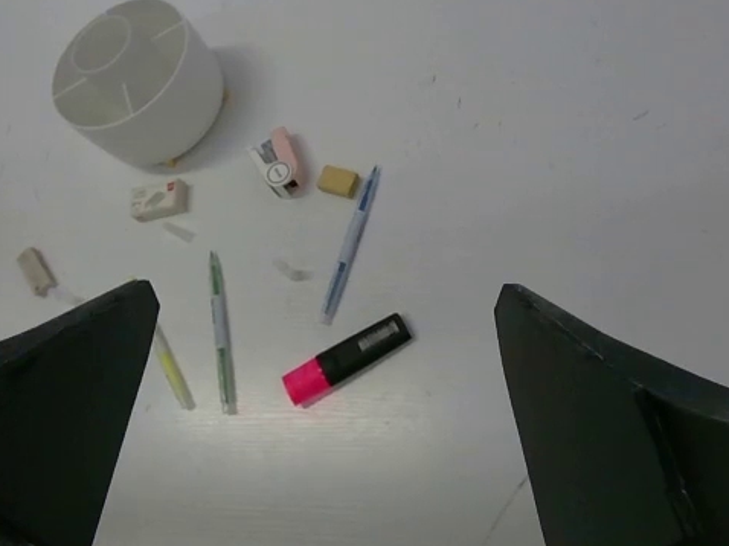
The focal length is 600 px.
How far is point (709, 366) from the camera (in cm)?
39.4
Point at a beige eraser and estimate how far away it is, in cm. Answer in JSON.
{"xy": [337, 182], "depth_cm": 52.6}
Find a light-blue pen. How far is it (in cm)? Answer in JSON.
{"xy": [357, 223], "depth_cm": 51.2}
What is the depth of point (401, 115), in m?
0.55
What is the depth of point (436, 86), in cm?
54.6
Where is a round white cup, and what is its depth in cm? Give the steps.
Position in the image: (138, 86)
Edges: (84, 28), (197, 141)
Span in pixels = √((197 - 84)² + (141 - 28)²) = 160 px
Physical span ≈ 14.3 cm
Depth = focal length × physical span / span in pixels = 600 × 14.3 / 160 = 53.6 cm
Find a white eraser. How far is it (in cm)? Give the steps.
Position in the image: (157, 200)
Edges: (131, 206), (186, 195)
Span in pixels = √((186 - 131)² + (206 - 195)²) = 56 px
Physical span ≈ 5.7 cm
Depth = focal length × physical span / span in pixels = 600 × 5.7 / 56 = 61.1 cm
